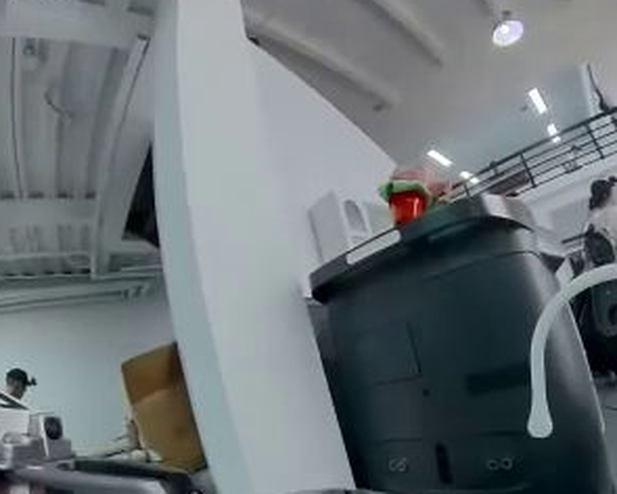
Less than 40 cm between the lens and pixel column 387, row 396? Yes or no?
No
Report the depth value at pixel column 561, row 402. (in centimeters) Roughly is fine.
The depth is 39 cm.
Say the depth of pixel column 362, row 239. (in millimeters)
The depth is 2201 mm.
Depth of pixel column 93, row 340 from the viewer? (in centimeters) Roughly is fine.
The depth is 353 cm.
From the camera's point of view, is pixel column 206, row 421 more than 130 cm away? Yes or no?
No
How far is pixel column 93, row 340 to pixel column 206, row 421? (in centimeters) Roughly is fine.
Just about 390 cm.
